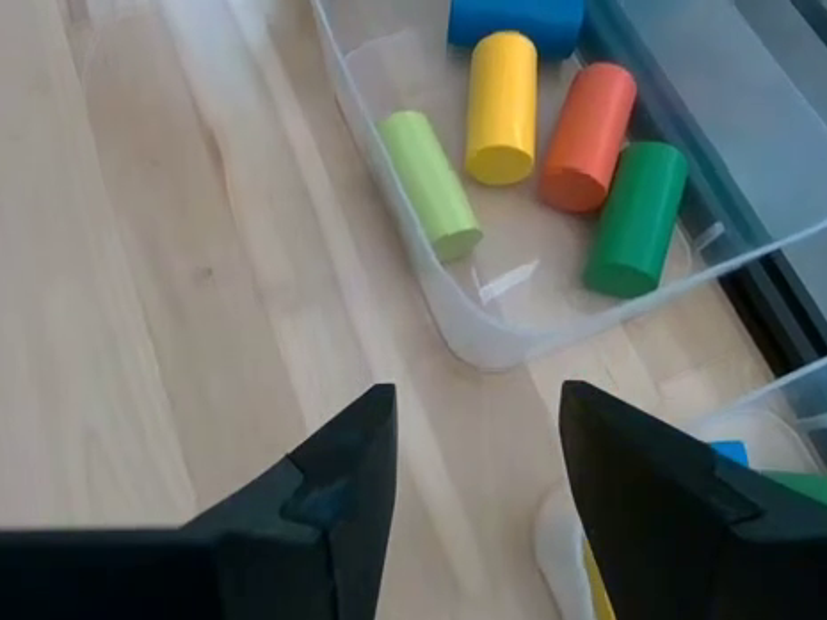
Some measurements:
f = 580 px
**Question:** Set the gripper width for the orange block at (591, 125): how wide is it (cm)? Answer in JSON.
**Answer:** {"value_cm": 2.9}

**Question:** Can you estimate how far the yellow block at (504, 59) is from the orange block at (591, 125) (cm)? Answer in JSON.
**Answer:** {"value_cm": 4.9}

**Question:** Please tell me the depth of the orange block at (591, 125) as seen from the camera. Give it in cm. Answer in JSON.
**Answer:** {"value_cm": 24.9}

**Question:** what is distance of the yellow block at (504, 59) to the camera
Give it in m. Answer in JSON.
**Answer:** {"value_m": 0.256}

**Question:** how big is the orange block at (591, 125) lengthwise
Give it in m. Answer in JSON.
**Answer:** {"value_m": 0.068}

